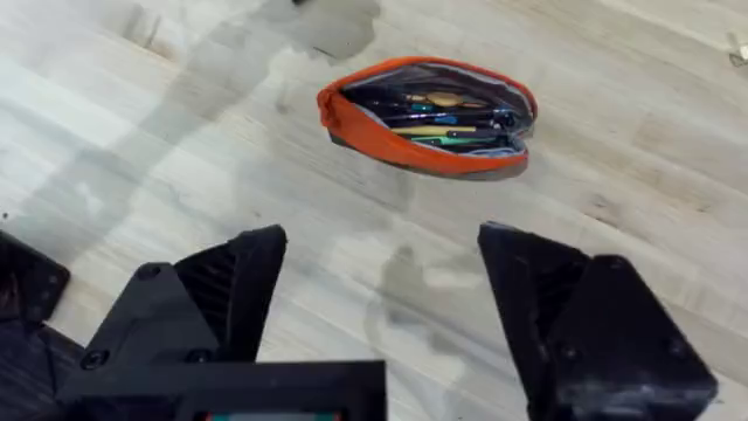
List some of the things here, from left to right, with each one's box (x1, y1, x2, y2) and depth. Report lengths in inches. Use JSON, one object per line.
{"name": "orange pencil case", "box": [317, 57, 538, 174], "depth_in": 17.8}
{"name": "pen", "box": [392, 125, 476, 136], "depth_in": 18.0}
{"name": "pen", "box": [410, 136, 494, 146], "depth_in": 18.0}

